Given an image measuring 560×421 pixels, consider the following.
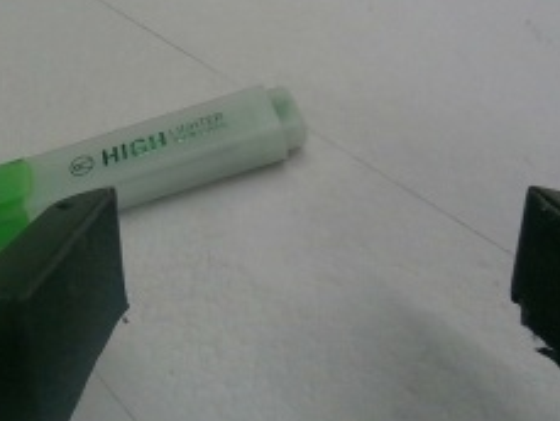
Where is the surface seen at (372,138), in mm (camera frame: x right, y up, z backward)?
(29, 23, -166)

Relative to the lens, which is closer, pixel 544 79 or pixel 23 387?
pixel 23 387

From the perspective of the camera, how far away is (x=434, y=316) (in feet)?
0.435

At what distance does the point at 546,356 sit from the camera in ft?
0.411

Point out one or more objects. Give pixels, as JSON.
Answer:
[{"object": "green highlighter", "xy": [101, 182]}]

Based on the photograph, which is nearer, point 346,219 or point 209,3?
point 346,219

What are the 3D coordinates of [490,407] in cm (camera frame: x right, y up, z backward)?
(4.7, -4.4, -12.0)

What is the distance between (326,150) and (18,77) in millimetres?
122

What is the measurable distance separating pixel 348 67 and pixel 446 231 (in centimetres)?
7.1

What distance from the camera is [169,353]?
133 millimetres

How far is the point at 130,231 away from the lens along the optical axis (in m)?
0.154

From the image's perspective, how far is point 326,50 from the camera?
0.190 metres

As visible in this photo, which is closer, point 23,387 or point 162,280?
point 23,387

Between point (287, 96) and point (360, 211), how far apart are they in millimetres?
41

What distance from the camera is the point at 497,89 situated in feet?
0.570

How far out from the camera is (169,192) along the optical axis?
0.155 metres

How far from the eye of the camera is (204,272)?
5.68 inches
